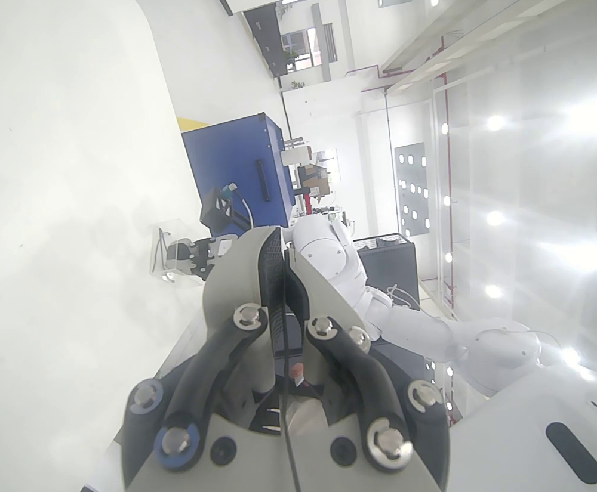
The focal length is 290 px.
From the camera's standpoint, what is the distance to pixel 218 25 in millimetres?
3681

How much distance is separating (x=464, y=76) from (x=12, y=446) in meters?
6.623

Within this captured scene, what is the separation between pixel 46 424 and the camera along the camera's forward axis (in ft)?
0.747

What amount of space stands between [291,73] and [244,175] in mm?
6486

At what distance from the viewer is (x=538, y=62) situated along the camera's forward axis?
3665mm

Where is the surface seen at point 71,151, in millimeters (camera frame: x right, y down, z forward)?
(-266, -111, 317)

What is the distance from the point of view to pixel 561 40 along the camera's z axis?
3.313 meters

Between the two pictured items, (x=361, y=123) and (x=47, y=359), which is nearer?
(x=47, y=359)

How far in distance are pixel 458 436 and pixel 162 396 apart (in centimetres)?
43.2

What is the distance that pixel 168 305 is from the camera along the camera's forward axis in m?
0.462

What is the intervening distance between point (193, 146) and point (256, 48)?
5.951 metres

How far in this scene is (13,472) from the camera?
19.0cm

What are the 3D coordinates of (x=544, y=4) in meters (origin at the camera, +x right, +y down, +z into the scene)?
(3.066, -3.007, 3.314)

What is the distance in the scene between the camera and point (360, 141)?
21.737ft

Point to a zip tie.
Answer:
(294, 464)

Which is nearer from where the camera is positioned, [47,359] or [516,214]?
[47,359]

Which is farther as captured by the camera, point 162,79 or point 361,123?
point 361,123

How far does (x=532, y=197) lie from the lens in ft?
13.348
